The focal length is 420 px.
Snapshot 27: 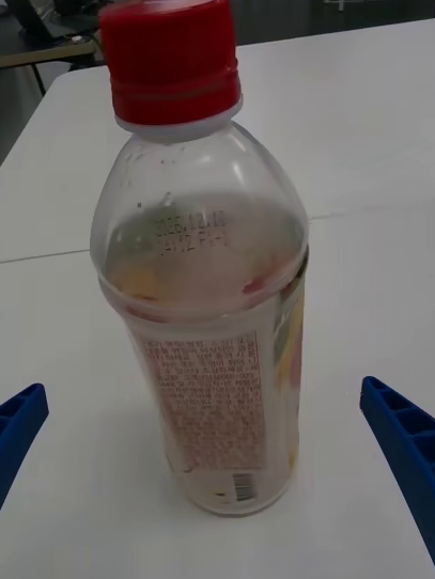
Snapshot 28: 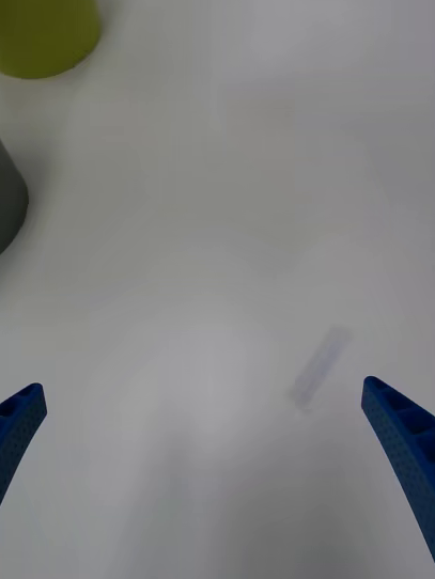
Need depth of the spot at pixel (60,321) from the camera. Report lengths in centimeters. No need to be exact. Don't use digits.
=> forty centimetres
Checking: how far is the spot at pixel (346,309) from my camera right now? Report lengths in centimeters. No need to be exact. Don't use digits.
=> thirty-nine centimetres
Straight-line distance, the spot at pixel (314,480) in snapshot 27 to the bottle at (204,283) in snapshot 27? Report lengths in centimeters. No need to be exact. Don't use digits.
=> sixteen centimetres
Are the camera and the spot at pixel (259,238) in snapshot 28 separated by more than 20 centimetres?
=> yes
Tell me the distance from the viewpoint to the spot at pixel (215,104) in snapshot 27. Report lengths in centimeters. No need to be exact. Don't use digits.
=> ten centimetres
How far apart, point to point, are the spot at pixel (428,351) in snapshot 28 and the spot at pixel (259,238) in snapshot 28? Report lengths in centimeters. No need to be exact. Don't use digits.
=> nineteen centimetres
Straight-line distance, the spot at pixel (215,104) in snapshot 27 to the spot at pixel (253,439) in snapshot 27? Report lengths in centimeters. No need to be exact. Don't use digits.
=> twelve centimetres
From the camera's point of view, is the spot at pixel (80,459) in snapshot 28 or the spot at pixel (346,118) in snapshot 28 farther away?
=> the spot at pixel (346,118) in snapshot 28
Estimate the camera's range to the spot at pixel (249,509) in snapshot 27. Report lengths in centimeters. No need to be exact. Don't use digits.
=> twenty centimetres
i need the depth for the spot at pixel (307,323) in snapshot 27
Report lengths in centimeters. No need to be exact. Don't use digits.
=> twenty-nine centimetres
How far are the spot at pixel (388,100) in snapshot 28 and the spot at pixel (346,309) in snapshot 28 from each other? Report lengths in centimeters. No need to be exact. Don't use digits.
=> twenty-five centimetres
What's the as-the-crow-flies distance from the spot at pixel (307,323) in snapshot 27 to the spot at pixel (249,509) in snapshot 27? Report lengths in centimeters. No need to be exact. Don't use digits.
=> thirteen centimetres
